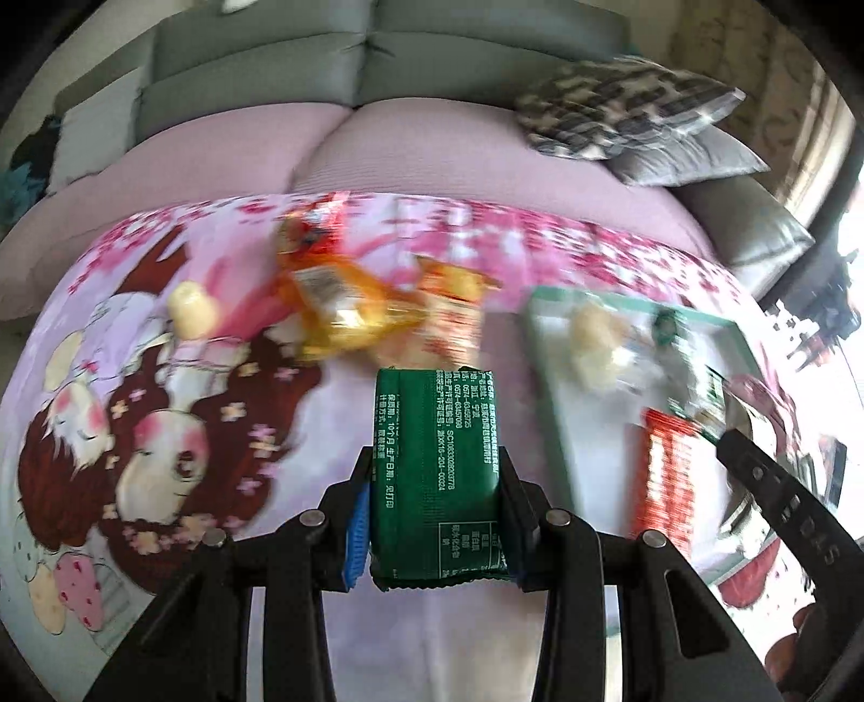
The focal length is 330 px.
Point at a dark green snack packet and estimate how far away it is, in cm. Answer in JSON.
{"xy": [436, 427], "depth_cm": 10.2}
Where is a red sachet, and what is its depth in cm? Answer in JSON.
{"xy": [664, 486], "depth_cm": 17.2}
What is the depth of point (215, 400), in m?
0.18
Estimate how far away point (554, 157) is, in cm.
42.0
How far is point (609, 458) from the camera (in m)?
0.19
